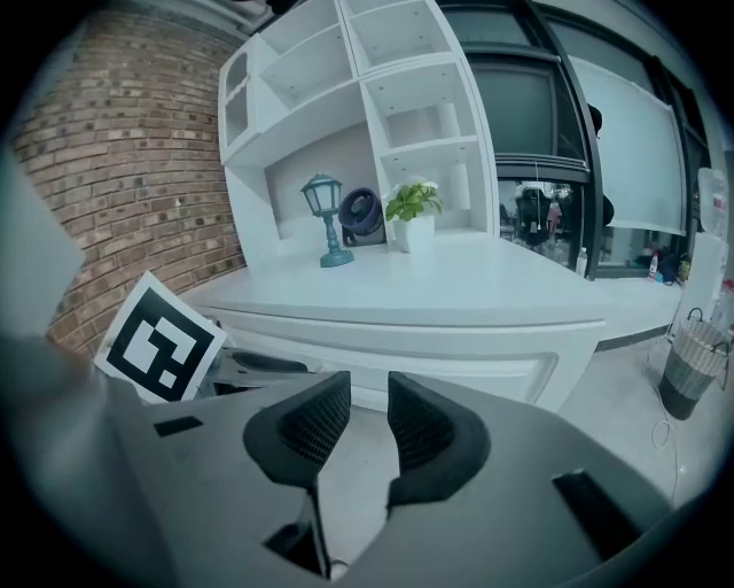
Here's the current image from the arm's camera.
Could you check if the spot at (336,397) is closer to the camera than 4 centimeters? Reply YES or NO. NO
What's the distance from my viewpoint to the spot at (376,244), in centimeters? Its depth is about 56.1 centimeters.
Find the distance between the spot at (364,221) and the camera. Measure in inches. 20.2 inches from the camera.
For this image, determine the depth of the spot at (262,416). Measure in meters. It's 0.052 meters away.
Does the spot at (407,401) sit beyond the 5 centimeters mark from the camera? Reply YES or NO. YES
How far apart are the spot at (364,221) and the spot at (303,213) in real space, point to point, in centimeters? They're about 51.7 centimeters apart.
